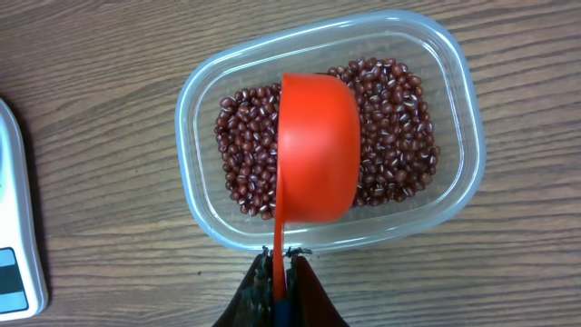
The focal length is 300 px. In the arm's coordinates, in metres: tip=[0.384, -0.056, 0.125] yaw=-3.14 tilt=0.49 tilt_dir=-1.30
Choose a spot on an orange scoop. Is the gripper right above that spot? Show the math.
Orange scoop: pixel (317, 149)
Going straight down, the gripper lands at: (304, 232)
Offset right in the image ≈ 0.009 m
Offset up in the image ≈ 0.039 m
Image right, in the arm's axes = (cos(yaw), sin(yaw)) = (cos(-3.14), sin(-3.14)) = (-1.000, -0.002)
Image up, in the arm's axes = (-sin(yaw), cos(yaw)) = (0.002, -1.000)
Move = offset right × image right + offset up × image up = 0.009 × (-1.000, -0.002) + 0.039 × (0.002, -1.000) = (-0.009, -0.039) m
Goal = tip + move = (0.384, -0.056) + (-0.009, -0.039) = (0.375, -0.095) m
Distance to move = √((-0.009)² + (-0.039)²) = 0.040 m
Lined up (within 0.02 m)? 0.040 ≥ 0.02, so no
